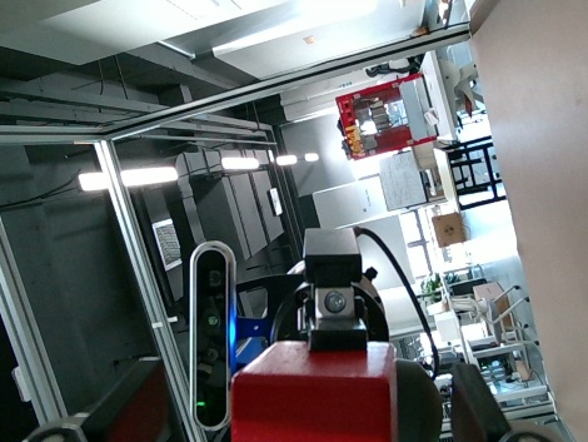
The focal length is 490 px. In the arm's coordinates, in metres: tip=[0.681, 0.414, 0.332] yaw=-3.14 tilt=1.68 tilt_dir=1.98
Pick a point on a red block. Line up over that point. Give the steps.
Red block: pixel (313, 422)
Going straight down, the gripper lands at: (337, 368)
Error right in the image ≈ -0.001 m
Error up in the image ≈ 0.019 m (measured in the arm's xy plane; from this camera angle, the point appears below the landing spot)
Image right, in the arm's axes = (cos(yaw), sin(yaw)) = (cos(-3.14), sin(-3.14)) = (-1.000, -0.002)
Image up, in the arm's axes = (-sin(yaw), cos(yaw)) = (0.002, -1.000)
Move = error right * image right + error up * image up = -0.001 * (-1.000, -0.002) + 0.019 * (0.002, -1.000) = (0.001, -0.019) m
Target = tip + move = (0.681, 0.414) + (0.001, -0.019) = (0.682, 0.395) m
Length of the move = sqrt(0.001^2 + (-0.019)^2) = 0.019 m
Lined up before moving (within 0.02 m)? 0.019 < 0.02, so yes
